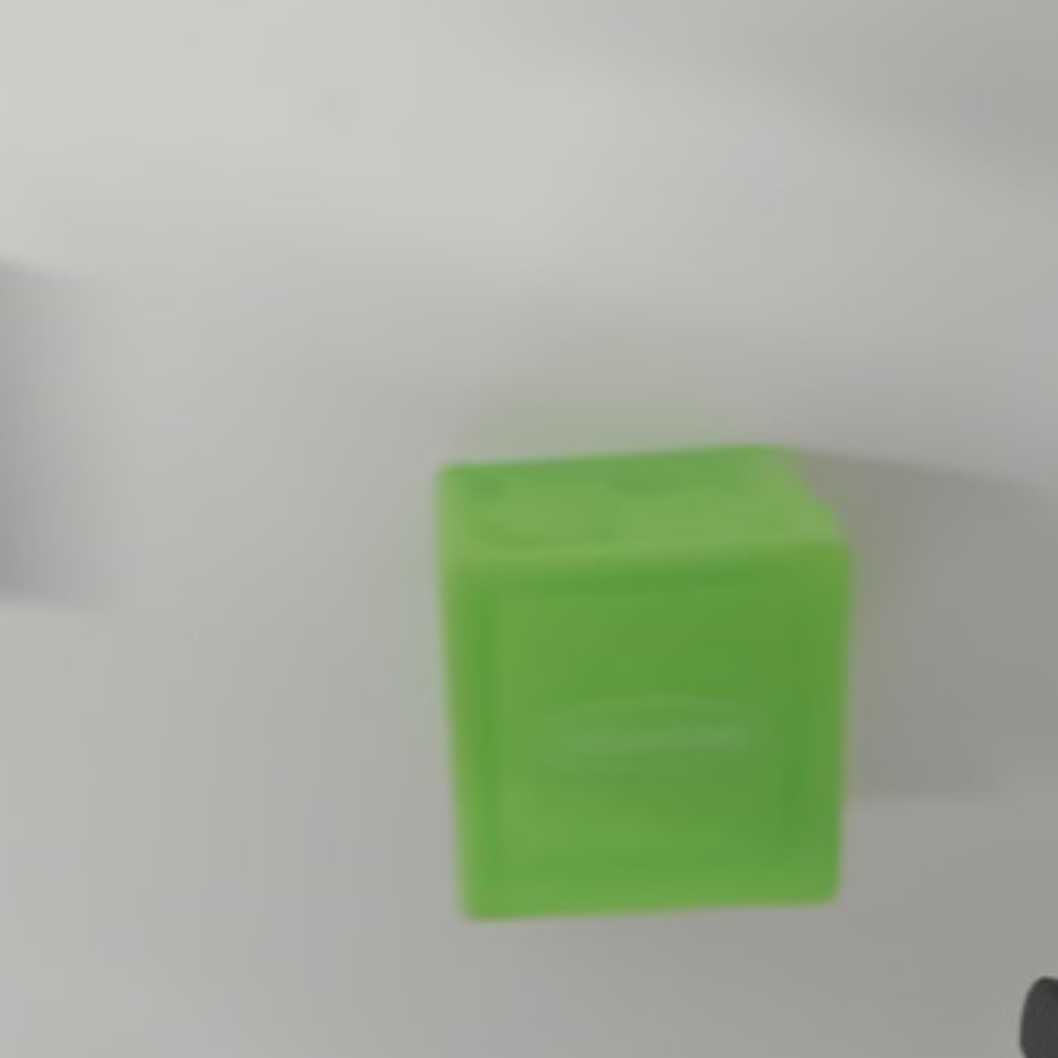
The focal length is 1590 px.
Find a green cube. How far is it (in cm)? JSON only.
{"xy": [642, 604], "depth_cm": 21.0}
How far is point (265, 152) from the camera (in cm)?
24.5
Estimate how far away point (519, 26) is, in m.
0.239
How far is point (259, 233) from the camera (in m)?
0.248
